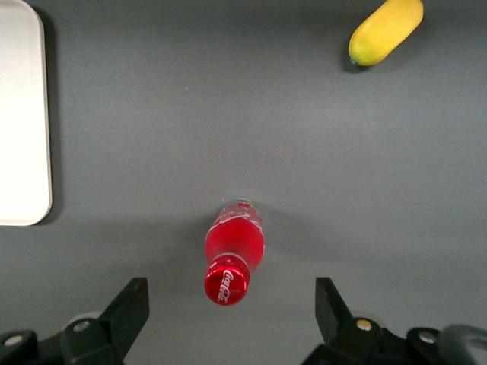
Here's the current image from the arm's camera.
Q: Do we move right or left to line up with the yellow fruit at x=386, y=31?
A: right
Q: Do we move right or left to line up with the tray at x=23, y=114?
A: left
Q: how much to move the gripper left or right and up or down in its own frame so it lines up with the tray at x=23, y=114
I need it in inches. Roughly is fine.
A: left 10in and up 4in
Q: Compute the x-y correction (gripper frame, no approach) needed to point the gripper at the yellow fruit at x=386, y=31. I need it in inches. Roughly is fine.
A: right 6in and up 7in
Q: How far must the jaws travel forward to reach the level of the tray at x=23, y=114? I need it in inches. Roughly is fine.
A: 8in
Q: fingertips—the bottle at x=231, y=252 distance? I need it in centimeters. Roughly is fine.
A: 4cm
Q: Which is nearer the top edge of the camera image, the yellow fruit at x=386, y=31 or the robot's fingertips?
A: the yellow fruit at x=386, y=31
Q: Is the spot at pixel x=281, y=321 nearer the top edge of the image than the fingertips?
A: no
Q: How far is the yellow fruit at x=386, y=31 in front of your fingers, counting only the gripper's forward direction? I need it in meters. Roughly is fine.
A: 0.16m
